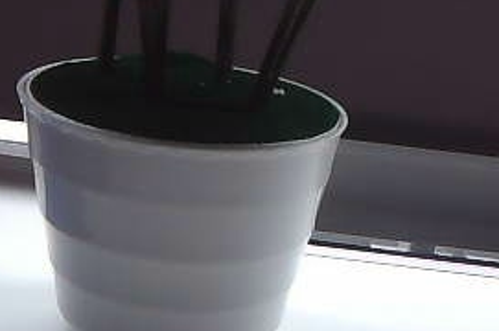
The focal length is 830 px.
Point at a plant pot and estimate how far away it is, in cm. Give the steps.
Pixel: (177, 241)
Opposite edges: (43, 213), (307, 242)
Span in pixels = √((307 − 43)² + (242 − 213)²) = 266 px
Real span ≈ 12.6 cm
Distance from the camera = focal length × real span ÷ span in pixels = 830 × 12.6 ÷ 266 = 39.3 cm
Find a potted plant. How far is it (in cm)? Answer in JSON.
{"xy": [181, 160], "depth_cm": 34.4}
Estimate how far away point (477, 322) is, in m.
0.518
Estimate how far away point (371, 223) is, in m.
0.645
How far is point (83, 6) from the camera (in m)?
0.661
